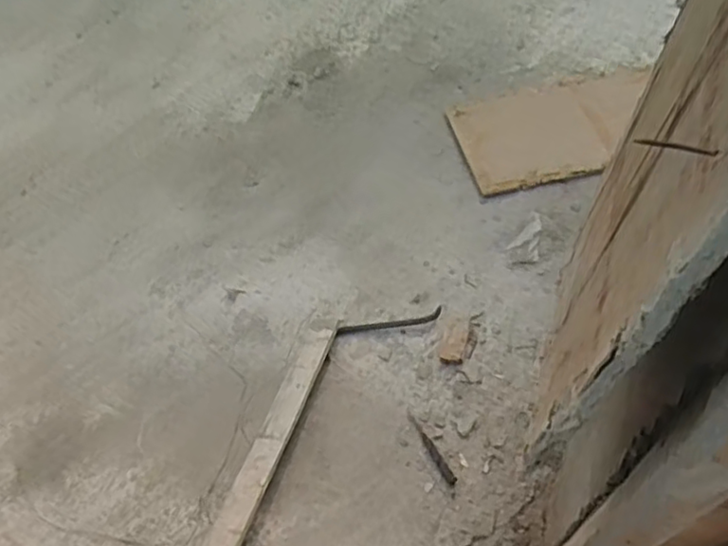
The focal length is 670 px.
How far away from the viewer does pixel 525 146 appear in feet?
6.347

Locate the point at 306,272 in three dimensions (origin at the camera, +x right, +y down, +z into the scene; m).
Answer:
(-0.155, -0.001, 1.808)

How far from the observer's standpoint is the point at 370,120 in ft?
6.912

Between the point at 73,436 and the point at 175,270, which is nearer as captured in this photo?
the point at 73,436

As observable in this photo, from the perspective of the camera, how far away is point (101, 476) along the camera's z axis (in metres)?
1.554

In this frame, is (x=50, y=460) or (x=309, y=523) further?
(x=50, y=460)

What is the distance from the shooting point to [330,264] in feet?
5.941

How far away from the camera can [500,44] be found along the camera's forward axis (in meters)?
2.300

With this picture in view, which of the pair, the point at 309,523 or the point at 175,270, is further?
the point at 175,270

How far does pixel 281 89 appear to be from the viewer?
2.276 m

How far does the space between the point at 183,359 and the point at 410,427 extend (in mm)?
615

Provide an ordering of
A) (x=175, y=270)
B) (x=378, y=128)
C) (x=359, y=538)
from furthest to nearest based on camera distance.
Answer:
(x=378, y=128)
(x=175, y=270)
(x=359, y=538)

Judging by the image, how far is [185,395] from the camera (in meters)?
1.654

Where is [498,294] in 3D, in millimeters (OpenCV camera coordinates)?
(341, 54, 1700)

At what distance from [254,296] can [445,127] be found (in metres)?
0.777

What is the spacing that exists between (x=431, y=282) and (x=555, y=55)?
101.8 centimetres

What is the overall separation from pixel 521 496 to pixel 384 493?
29.1 centimetres

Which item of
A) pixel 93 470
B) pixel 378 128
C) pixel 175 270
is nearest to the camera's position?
pixel 93 470

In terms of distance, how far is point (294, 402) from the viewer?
5.068ft

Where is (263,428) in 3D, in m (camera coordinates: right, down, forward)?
(-0.229, 0.358, 1.536)

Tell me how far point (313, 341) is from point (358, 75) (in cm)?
106.3

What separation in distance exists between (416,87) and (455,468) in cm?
126.2

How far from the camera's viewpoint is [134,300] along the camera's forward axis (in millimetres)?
1834
